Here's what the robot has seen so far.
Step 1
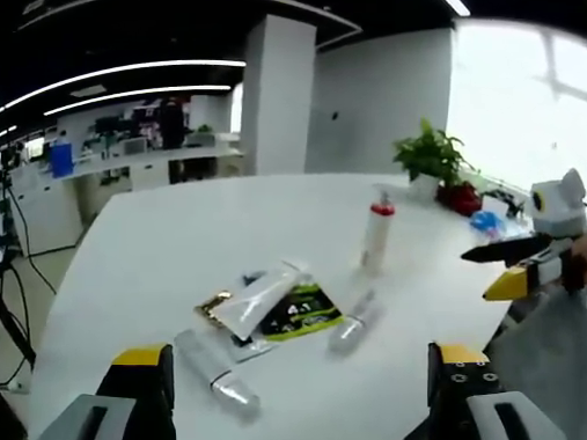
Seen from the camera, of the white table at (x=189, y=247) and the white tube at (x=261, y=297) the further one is the white table.
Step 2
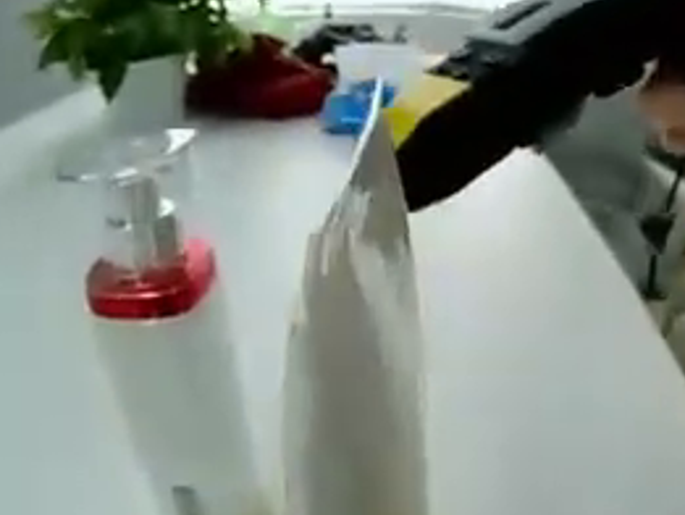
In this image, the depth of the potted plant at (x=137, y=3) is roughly 77.1cm.
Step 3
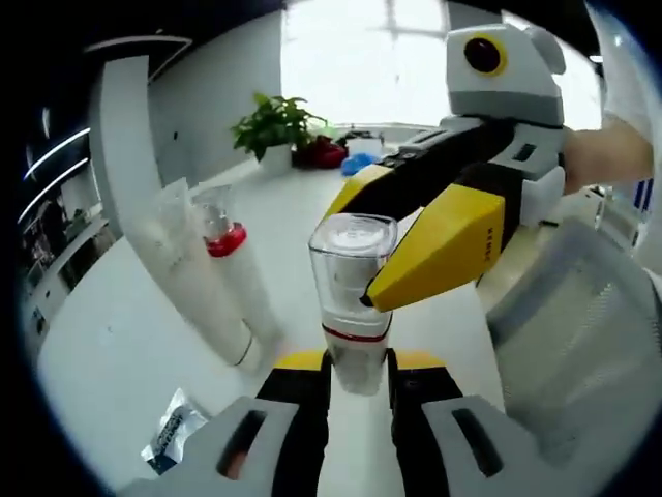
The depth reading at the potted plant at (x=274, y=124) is 68.7cm.
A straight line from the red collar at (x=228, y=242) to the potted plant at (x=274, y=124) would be 74.7cm long.
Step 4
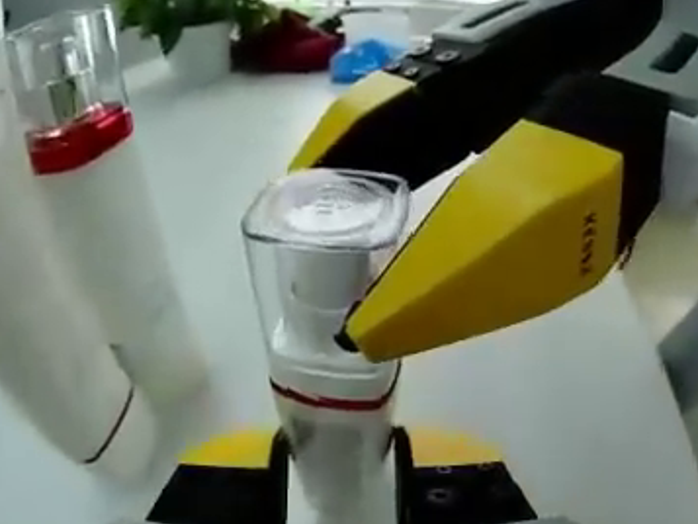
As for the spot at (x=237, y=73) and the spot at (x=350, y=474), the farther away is the spot at (x=237, y=73).
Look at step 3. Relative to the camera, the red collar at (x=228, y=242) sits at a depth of 15.4cm.
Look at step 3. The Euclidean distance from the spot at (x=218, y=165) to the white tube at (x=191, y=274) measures 281.2cm.
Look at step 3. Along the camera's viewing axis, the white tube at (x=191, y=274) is 11.7cm out.
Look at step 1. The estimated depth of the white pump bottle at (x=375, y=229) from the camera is 40.9cm.
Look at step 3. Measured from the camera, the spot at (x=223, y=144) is 202.5cm away.
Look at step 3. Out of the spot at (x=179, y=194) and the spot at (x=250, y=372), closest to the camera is the spot at (x=179, y=194).
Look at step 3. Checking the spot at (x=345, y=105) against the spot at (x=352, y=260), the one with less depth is the spot at (x=352, y=260).
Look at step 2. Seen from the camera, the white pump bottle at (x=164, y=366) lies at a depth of 16.3cm.
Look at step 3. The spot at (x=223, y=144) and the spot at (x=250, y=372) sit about 273.4cm from each other.
